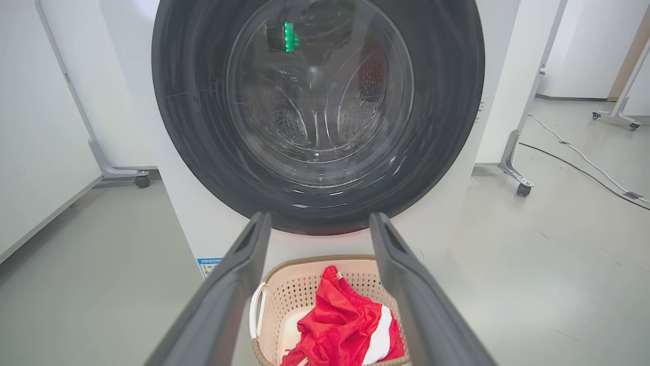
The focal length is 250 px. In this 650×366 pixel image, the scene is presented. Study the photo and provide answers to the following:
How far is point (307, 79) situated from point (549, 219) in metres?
0.981

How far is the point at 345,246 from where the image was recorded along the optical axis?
0.549 m

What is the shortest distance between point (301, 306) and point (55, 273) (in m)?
0.725

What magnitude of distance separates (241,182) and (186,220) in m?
0.169

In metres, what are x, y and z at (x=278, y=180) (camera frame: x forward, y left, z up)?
(0.452, 0.085, -0.005)

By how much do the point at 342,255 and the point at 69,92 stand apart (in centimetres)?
111.9

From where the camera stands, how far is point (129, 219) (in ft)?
2.921

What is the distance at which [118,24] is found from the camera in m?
0.340

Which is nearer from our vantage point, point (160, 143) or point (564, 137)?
point (160, 143)

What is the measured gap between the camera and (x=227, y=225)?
507 mm

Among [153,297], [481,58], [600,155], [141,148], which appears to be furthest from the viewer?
[600,155]

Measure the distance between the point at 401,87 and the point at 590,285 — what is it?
73.1 cm

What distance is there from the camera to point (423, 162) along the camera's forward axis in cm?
41.5

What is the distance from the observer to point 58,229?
33.09 inches

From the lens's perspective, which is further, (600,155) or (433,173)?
(600,155)

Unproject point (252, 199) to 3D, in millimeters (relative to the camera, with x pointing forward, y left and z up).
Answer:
(438, 129, -37)

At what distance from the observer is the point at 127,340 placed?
1.692 ft

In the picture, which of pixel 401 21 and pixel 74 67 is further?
pixel 74 67

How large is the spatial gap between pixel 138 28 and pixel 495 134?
1.204 meters

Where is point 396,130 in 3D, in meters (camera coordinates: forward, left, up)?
(0.439, -0.122, 0.083)

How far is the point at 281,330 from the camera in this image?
503 millimetres

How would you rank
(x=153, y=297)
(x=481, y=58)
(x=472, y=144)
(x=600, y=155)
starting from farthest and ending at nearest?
(x=600, y=155), (x=153, y=297), (x=472, y=144), (x=481, y=58)

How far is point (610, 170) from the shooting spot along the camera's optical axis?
1.206m
